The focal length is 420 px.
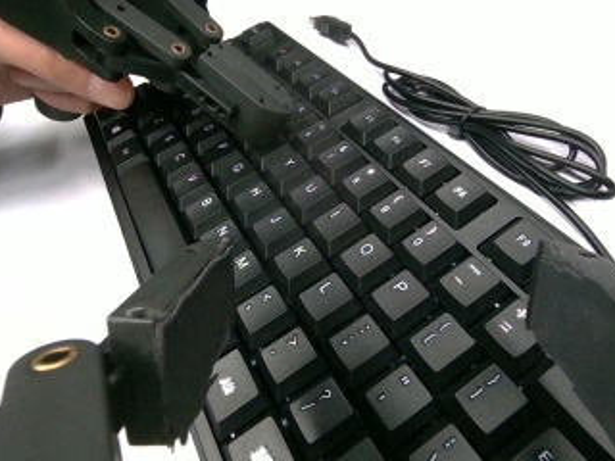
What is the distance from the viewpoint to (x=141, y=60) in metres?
0.17

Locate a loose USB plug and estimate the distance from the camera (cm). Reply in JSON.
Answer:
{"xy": [325, 25], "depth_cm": 27.0}

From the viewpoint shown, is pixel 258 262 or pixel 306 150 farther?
pixel 306 150

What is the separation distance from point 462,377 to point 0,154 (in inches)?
11.91

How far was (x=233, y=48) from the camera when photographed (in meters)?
0.18

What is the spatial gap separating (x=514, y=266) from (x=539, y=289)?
3.9 cm

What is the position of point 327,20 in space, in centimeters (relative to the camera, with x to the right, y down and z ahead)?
(1.4, -13.6, 27.0)

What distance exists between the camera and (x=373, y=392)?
11.1 centimetres

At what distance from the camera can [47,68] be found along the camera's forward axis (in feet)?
0.58

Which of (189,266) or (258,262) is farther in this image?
(258,262)

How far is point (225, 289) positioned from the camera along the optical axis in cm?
8.4

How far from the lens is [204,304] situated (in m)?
0.07

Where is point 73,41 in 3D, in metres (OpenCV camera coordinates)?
(-0.087, -0.071, 0.163)

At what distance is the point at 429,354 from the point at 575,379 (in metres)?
0.04

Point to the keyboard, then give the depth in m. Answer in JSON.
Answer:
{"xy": [337, 219], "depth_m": 0.150}

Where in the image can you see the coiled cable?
(512, 135)

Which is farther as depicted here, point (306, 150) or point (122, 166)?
point (122, 166)

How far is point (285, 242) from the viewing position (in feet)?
0.50

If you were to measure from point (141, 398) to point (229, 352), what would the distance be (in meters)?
0.07

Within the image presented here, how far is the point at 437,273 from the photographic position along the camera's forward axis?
5.12 inches
